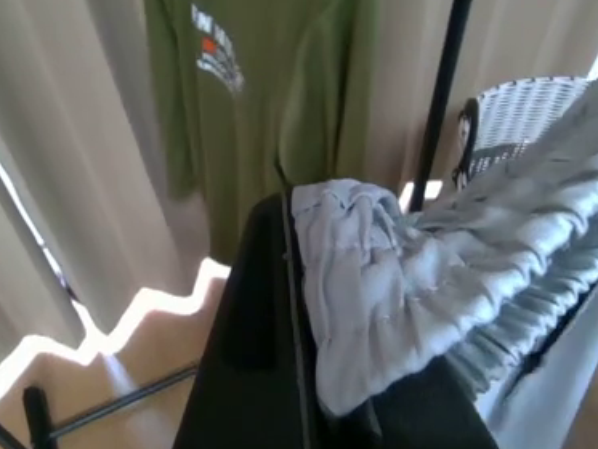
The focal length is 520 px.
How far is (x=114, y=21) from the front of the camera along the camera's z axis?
2.185 ft

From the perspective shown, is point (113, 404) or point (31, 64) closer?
point (31, 64)

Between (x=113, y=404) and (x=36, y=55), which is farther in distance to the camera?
(x=113, y=404)

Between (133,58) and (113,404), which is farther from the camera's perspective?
(113,404)

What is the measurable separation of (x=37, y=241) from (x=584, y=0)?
3.842 ft

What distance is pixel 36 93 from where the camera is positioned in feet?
2.228

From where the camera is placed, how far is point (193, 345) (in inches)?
43.85

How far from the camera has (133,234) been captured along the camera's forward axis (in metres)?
0.960

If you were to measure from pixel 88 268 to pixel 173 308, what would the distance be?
0.258 meters

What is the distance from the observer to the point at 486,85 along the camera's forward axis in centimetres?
114.3

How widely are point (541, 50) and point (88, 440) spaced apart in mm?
1229

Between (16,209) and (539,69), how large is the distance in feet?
3.632

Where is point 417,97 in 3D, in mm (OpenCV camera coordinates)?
(231, -250, 1046)

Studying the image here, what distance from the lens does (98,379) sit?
3.441ft

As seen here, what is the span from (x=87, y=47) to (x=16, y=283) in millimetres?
450

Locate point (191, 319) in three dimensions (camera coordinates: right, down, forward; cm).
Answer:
(-23.8, 21.0, 114.3)

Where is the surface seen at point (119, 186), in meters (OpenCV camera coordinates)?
(-0.300, -0.064, 0.859)

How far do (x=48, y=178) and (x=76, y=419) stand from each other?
1.657 ft

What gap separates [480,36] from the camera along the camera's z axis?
40.25 inches

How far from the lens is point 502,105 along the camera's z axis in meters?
0.897

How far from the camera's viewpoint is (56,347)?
3.446 ft
